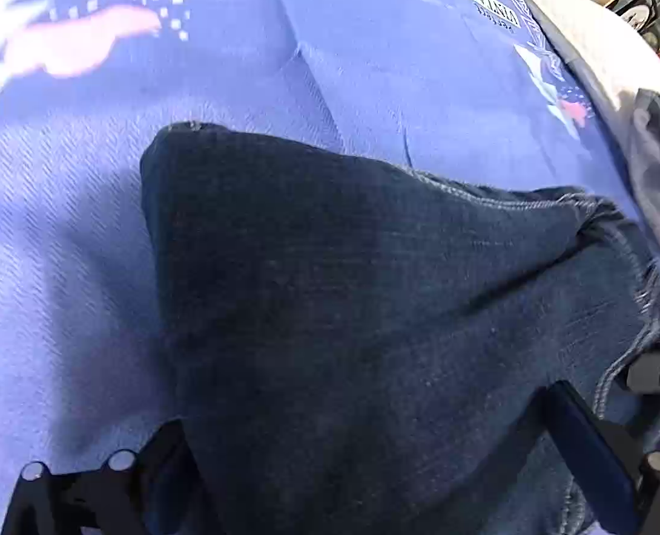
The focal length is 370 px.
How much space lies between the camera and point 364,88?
0.209 m

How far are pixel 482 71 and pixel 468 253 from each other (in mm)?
298

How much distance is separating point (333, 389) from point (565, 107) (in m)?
0.562

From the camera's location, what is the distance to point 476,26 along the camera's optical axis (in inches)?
14.04

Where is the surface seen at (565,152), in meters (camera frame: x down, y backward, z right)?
(-0.137, -0.350, 0.264)

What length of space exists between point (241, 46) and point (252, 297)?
159 mm

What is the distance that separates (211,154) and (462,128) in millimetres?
212

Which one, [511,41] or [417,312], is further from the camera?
[511,41]

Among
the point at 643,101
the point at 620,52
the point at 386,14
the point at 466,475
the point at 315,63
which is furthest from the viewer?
the point at 620,52

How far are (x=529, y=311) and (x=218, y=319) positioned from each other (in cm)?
9.6

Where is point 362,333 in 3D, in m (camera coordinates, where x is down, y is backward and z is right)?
(0.017, -0.096, 0.008)

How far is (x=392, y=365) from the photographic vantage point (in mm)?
97

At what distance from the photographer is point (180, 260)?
88 mm

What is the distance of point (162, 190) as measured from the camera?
3.51 inches

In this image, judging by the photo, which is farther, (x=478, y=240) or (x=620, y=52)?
(x=620, y=52)

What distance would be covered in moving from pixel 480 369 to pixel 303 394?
53 millimetres

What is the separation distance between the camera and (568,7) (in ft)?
1.524

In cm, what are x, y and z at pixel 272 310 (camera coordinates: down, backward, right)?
(1.0, -9.1, -1.4)

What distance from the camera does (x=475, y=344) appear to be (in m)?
0.104

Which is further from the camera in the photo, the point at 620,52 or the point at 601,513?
the point at 620,52

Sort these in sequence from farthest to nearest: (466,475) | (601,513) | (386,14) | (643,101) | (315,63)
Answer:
(643,101) → (386,14) → (315,63) → (466,475) → (601,513)

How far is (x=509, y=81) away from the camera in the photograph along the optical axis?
1.138 ft

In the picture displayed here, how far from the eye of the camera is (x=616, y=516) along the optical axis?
2.01 inches
